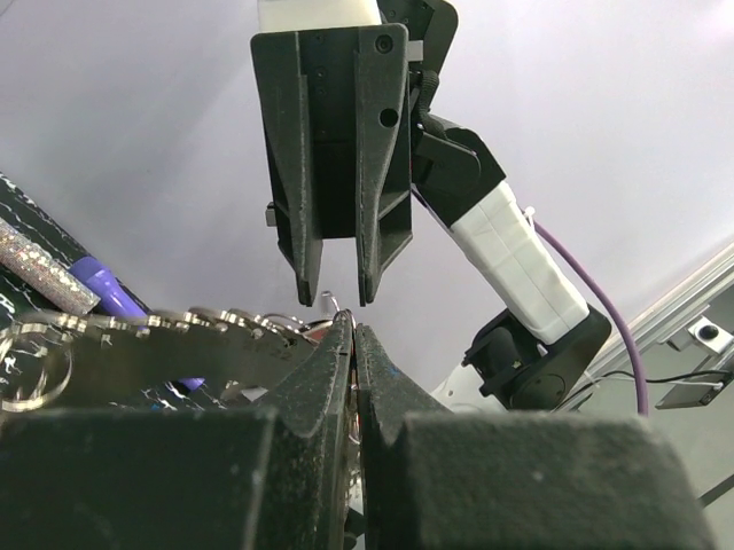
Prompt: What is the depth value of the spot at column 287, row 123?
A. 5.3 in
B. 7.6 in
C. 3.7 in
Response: B.

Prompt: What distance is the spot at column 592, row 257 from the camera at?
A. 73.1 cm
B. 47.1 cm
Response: A.

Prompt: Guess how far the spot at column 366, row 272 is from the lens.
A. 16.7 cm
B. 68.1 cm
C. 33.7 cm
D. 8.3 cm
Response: A.

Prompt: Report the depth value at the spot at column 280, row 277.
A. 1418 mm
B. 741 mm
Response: B.

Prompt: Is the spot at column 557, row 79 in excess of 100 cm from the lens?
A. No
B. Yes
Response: A.

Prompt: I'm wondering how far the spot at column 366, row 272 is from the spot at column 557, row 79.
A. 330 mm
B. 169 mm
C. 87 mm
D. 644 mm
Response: D.

